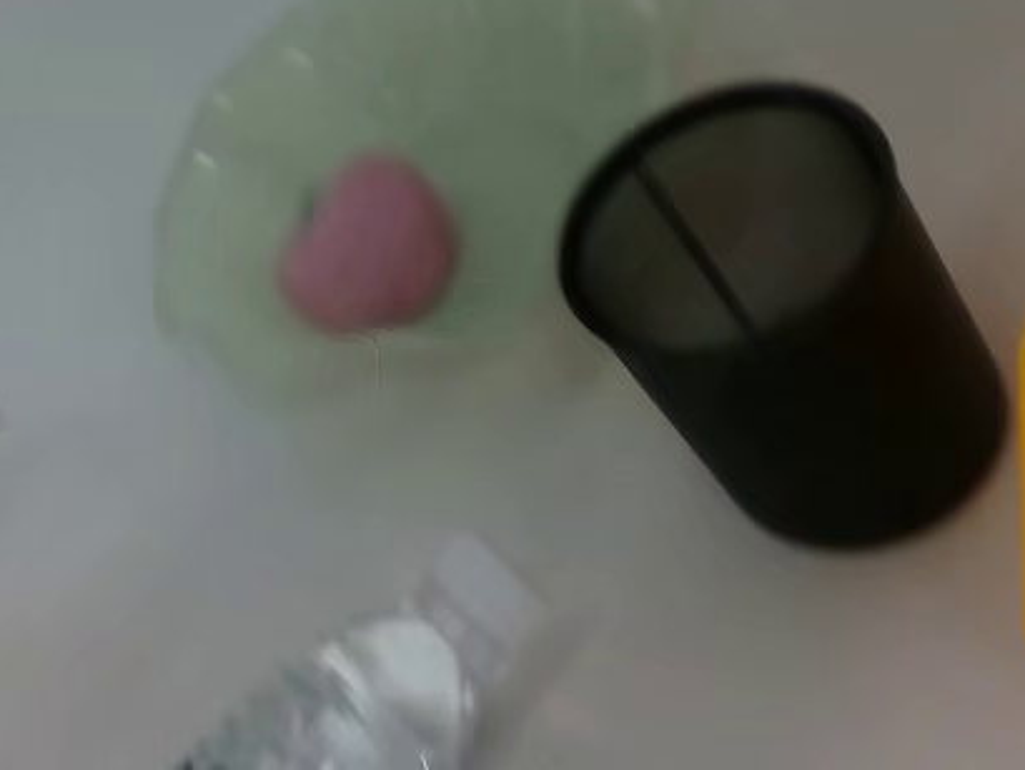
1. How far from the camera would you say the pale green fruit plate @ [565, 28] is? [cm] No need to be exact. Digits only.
58
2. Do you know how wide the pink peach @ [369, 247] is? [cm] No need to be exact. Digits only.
6
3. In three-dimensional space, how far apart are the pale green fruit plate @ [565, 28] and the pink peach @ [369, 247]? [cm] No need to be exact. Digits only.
12
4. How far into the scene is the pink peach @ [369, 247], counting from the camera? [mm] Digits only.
521
